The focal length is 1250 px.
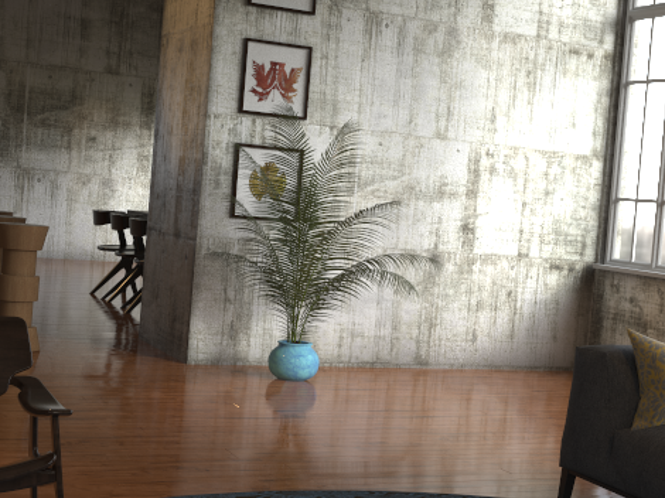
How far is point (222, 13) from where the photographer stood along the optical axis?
31.8 ft

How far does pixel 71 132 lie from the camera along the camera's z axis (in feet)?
67.0

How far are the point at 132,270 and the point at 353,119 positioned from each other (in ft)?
16.7

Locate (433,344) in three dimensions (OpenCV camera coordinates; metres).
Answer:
(0.86, 0.81, 10.59)

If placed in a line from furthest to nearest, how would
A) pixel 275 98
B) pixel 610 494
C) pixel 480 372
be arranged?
pixel 480 372
pixel 275 98
pixel 610 494

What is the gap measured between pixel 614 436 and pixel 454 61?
18.8ft

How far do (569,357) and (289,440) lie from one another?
4.69 meters

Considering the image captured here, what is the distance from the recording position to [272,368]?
9.30 meters

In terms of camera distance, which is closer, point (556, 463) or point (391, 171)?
point (556, 463)

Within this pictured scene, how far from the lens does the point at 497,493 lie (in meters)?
6.14

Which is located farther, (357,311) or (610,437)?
(357,311)

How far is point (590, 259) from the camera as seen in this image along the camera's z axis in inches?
439

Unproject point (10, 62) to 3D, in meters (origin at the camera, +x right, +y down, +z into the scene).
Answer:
(-5.00, -2.90, 19.99)

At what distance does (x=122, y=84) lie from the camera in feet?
67.8

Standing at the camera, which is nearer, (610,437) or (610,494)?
(610,437)

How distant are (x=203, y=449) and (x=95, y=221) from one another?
8240mm

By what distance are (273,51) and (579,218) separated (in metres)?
3.19

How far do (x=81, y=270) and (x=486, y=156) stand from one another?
9.15 metres

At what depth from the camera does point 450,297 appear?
34.8 ft

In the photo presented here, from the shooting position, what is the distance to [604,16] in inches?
434

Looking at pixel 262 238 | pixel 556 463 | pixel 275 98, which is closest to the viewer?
pixel 556 463

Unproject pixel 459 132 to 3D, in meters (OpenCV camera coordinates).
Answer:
(1.07, -0.99, 10.54)

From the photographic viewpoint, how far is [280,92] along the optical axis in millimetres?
9885
